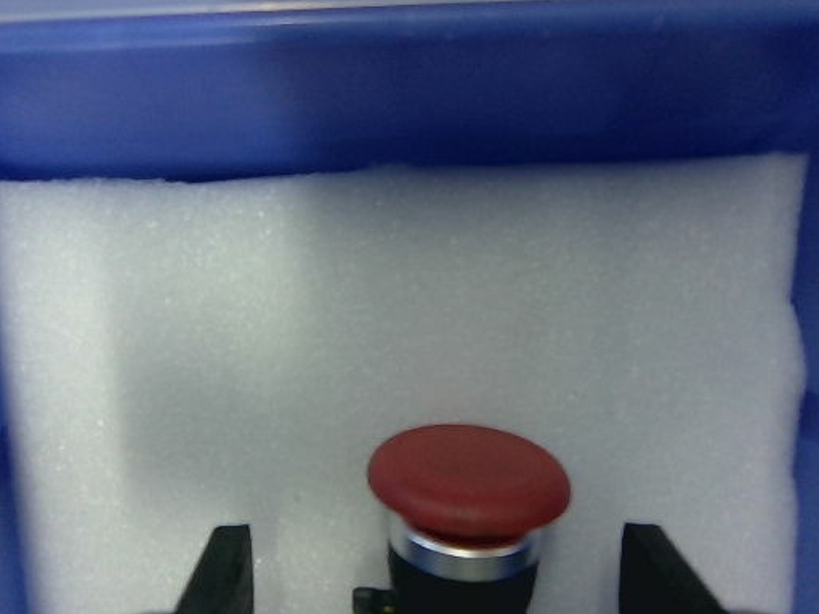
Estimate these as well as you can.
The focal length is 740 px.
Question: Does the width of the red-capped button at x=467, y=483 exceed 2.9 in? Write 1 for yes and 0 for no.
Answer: 0

